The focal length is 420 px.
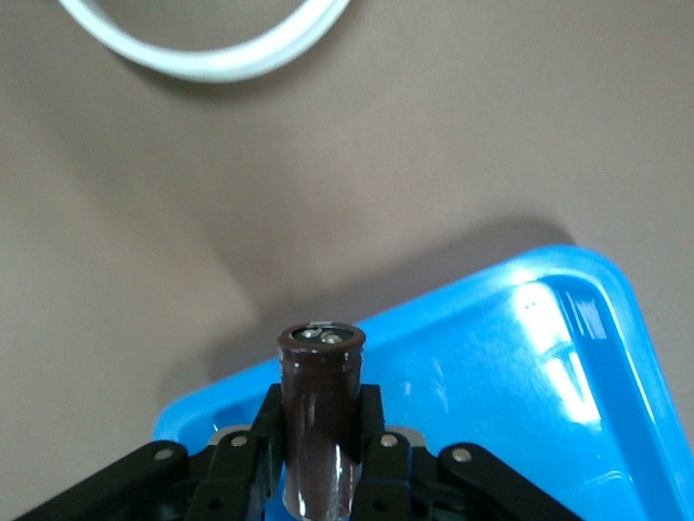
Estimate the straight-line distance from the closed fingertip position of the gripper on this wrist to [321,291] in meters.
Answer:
0.085

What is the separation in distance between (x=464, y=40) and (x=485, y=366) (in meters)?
0.168

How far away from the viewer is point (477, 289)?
0.192 m

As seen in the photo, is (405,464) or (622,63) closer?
(405,464)

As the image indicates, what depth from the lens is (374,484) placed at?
0.301 feet

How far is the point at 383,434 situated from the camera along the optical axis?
122mm

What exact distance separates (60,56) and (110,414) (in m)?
0.209

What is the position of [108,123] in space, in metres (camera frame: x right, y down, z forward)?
(-0.129, -0.076, 0.222)

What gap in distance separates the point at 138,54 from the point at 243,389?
165 millimetres

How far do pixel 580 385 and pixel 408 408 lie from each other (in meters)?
0.096

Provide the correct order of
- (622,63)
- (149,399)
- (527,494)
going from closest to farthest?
(527,494) → (622,63) → (149,399)

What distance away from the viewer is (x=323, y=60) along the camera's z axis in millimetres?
205

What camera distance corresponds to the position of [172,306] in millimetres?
244

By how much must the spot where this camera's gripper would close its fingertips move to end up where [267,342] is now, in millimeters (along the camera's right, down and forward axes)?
(-38, -17, 80)

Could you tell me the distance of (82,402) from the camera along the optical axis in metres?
0.266

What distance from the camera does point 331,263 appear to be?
0.754 feet

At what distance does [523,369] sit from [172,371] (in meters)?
0.205

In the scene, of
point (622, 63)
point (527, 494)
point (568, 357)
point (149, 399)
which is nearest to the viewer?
point (527, 494)

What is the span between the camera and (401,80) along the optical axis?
8.06 inches

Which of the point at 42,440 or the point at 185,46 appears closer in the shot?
the point at 185,46

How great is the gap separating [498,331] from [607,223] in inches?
3.08

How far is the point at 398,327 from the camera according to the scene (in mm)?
199

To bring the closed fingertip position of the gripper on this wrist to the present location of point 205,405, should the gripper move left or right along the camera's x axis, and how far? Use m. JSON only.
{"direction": "left", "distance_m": 0.065}

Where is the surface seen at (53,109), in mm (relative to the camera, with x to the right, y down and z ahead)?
(-159, -83, 223)

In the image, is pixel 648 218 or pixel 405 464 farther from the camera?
pixel 648 218

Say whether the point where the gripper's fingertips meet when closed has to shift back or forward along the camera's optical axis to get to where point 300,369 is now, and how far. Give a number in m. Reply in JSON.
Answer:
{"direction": "back", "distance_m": 0.037}

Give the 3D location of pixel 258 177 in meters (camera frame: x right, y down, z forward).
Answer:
(-0.049, -0.046, 0.222)
